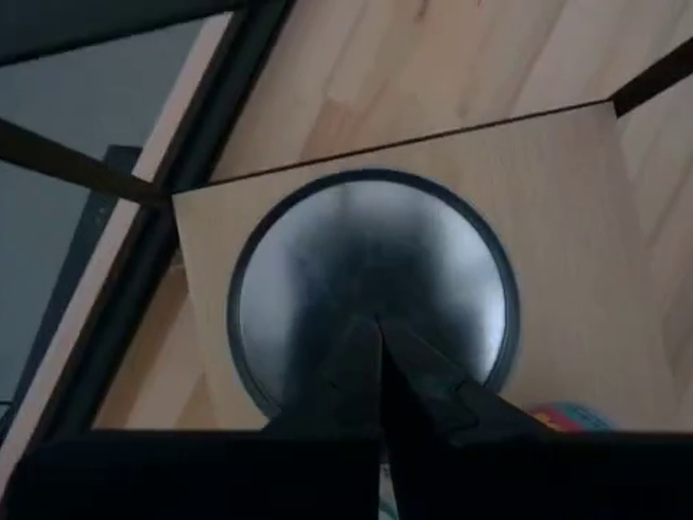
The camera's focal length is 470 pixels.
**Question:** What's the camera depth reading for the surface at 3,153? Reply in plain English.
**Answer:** Close to 11.5 cm.

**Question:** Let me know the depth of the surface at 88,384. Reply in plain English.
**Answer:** The surface at 88,384 sits about 24.2 cm away.

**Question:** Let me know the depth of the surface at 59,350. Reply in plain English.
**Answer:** It's about 24.1 cm away.

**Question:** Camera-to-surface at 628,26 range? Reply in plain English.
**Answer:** Roughly 24.4 cm.

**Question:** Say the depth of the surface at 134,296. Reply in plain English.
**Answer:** Roughly 24.0 cm.

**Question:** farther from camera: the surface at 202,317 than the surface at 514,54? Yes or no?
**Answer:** no

